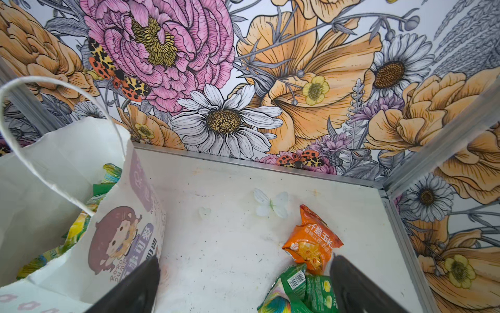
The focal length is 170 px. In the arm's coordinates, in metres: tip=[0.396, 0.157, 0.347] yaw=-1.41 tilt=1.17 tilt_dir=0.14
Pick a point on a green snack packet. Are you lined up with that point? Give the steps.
Green snack packet: pixel (320, 300)
Going straight down, the gripper lands at: (234, 308)
Gap right in the image ≈ 0.153 m
Gap up in the image ≈ 0.006 m
Image right, in the arm's axes = (cos(yaw), sin(yaw)) = (cos(-1.41), sin(-1.41)) = (0.160, -0.987)
Image up, in the arm's axes = (-sin(yaw), cos(yaw)) = (0.987, 0.160)
Move = gap right · image right + gap up · image up = 0.153 · (0.160, -0.987) + 0.006 · (0.987, 0.160) = (0.030, -0.150) m
Goal = tip + move = (0.396, 0.157) + (0.030, -0.150) = (0.426, 0.007) m
Distance to move = √(0.030² + (-0.150)²) = 0.153 m
Lined up (within 0.02 m)? 0.153 ≥ 0.02, so no
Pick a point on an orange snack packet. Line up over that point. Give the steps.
Orange snack packet: pixel (310, 245)
Going straight down, the gripper lands at: (234, 308)
Gap right in the image ≈ 0.159 m
Gap up in the image ≈ 0.099 m
Image right, in the arm's axes = (cos(yaw), sin(yaw)) = (cos(-1.41), sin(-1.41)) = (0.160, -0.987)
Image up, in the arm's axes = (-sin(yaw), cos(yaw)) = (0.987, 0.160)
Move = gap right · image right + gap up · image up = 0.159 · (0.160, -0.987) + 0.099 · (0.987, 0.160) = (0.123, -0.141) m
Goal = tip + move = (0.396, 0.157) + (0.123, -0.141) = (0.519, 0.016) m
Distance to move = √(0.123² + (-0.141)²) = 0.187 m
Already lined up (within 0.02 m)? 0.187 ≥ 0.02, so no
